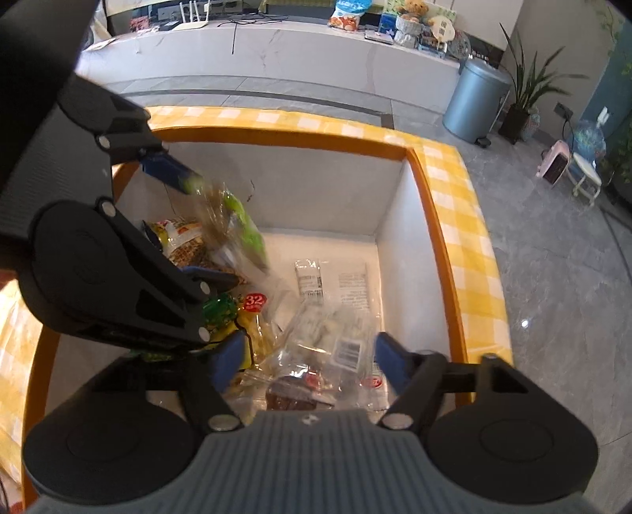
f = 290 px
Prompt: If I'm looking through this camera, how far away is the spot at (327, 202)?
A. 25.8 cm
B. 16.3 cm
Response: A

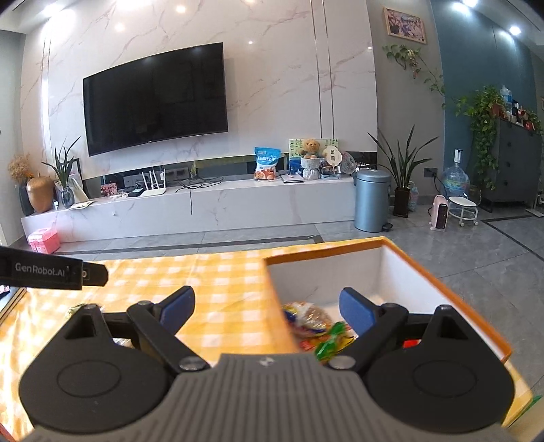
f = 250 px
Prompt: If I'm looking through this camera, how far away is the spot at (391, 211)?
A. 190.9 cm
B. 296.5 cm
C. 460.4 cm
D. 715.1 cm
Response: A

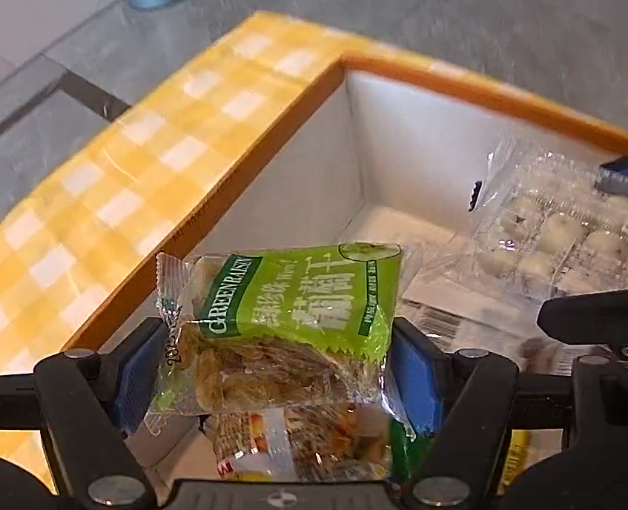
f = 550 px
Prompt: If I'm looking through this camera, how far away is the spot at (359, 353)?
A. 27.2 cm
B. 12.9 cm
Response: B

